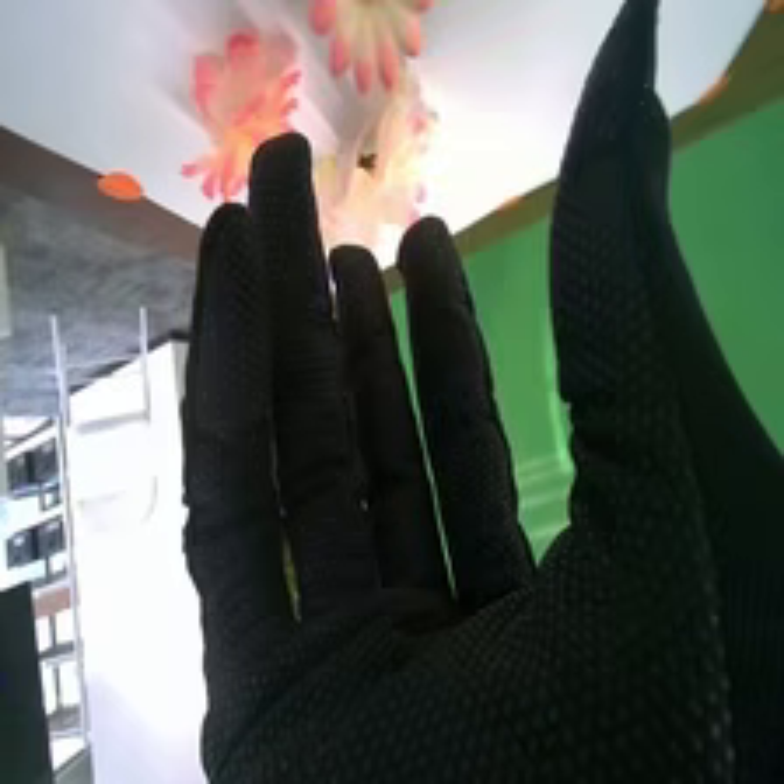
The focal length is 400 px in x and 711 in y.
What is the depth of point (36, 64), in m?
0.127
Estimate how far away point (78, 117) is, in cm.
14.4
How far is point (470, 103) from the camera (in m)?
0.203
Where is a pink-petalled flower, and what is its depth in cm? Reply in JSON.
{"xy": [243, 99], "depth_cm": 14.1}
